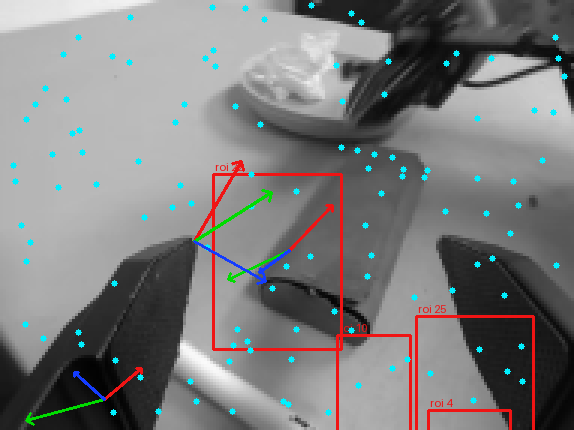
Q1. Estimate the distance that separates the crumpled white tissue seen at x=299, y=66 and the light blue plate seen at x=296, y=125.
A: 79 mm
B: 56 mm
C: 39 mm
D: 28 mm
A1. A: 79 mm

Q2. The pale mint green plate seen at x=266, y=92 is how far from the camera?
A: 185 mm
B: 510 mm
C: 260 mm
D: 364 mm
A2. D: 364 mm

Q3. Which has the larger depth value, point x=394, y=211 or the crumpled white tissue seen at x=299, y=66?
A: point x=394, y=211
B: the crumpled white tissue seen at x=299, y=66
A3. B: the crumpled white tissue seen at x=299, y=66

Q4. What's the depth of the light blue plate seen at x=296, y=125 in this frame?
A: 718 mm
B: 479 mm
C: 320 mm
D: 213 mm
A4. C: 320 mm

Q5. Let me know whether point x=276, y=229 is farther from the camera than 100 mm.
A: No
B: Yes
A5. B: Yes

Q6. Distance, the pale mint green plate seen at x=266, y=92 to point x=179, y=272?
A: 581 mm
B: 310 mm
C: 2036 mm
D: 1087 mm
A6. B: 310 mm

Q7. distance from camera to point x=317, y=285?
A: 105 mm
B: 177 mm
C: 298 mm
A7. B: 177 mm

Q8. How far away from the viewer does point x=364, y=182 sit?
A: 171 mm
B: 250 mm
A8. B: 250 mm

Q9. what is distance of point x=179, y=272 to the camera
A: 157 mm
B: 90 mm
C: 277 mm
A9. B: 90 mm

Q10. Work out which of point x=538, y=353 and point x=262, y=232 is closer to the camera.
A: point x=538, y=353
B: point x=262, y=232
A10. A: point x=538, y=353

